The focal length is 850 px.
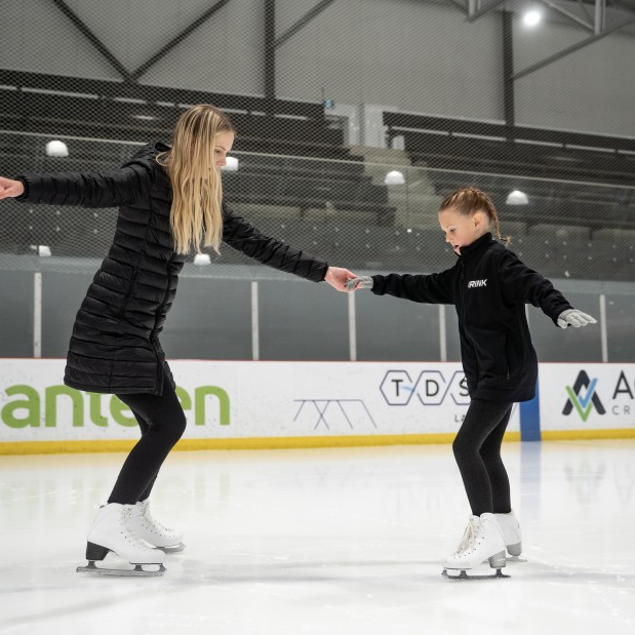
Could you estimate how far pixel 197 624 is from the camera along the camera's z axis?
164 centimetres

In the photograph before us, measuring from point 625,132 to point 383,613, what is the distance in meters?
12.7

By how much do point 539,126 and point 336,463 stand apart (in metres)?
8.19

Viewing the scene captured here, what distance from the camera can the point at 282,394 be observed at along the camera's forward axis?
852cm

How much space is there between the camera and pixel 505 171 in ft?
39.7

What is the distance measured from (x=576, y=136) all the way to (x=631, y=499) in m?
10.0

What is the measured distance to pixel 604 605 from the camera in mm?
1787

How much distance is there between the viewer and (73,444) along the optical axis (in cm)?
754

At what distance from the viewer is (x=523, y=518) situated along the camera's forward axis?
316cm

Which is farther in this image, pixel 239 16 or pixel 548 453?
pixel 239 16

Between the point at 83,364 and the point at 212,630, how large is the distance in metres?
0.78

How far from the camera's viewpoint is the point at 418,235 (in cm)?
971

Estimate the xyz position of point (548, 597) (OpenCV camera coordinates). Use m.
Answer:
(0.51, 0.62, 1.87)

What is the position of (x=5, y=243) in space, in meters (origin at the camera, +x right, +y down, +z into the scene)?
(-3.01, -0.71, 8.09)

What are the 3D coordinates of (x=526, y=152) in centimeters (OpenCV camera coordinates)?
(305, -241, 1241)

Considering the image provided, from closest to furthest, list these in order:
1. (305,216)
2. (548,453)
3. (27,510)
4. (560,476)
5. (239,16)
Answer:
(27,510)
(560,476)
(548,453)
(305,216)
(239,16)

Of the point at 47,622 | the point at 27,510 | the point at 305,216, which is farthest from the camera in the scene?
the point at 305,216

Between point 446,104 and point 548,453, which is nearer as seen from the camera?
point 548,453

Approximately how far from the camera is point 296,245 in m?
9.35

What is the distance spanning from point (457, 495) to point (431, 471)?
4.57 ft

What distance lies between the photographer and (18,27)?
390 inches

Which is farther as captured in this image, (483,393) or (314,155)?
(314,155)

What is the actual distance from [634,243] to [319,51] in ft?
15.9
